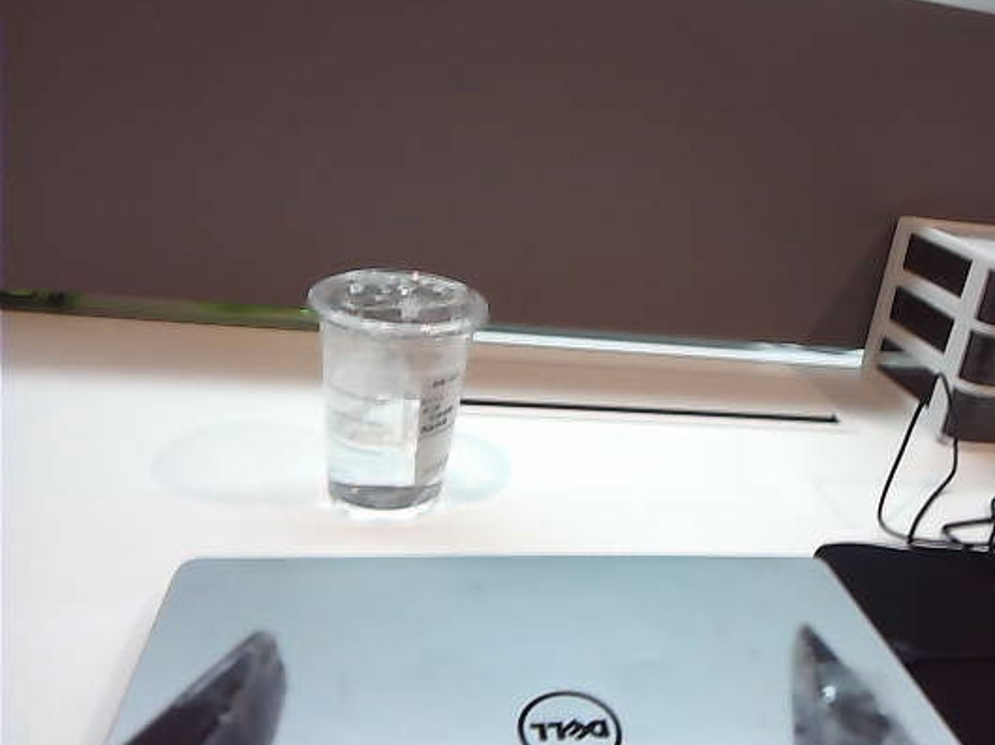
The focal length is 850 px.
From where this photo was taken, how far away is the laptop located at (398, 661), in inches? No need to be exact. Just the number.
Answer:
14
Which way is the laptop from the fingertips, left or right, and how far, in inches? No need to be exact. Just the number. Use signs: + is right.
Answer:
-3
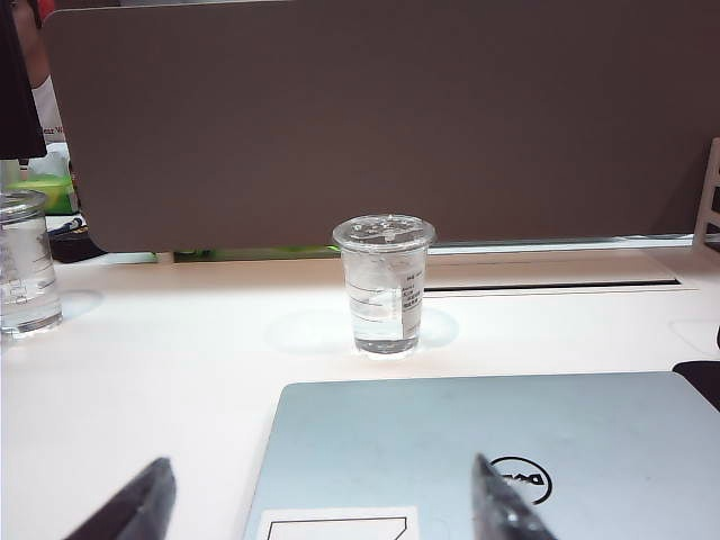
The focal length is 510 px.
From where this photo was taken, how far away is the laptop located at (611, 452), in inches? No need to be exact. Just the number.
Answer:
13
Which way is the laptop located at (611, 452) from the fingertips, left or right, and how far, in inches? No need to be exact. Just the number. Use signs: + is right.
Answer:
7
